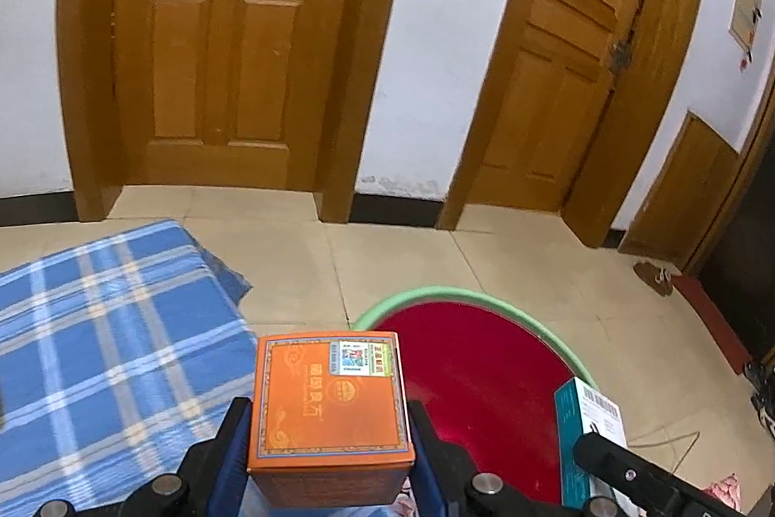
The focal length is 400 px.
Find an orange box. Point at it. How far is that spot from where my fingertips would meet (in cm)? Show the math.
Where the fingertips would meet: pixel (332, 411), depth ~ 13.1 cm
Orange box: pixel (328, 423), depth ~ 10.1 cm
Ahead = object depth - fingertip depth = 10.1 - 13.1 = -3.0 cm
Right of the fingertips ~ -0.1 cm
Down from the fingertips ~ -0.5 cm
Distance = sqrt(ahead**2 + right**2 + down**2) = sqrt((-3.0)**2 + (-0.1)**2 + (-0.5)**2) = 3.0 cm
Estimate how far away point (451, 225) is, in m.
1.481
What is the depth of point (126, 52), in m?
1.030
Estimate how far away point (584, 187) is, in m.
1.663
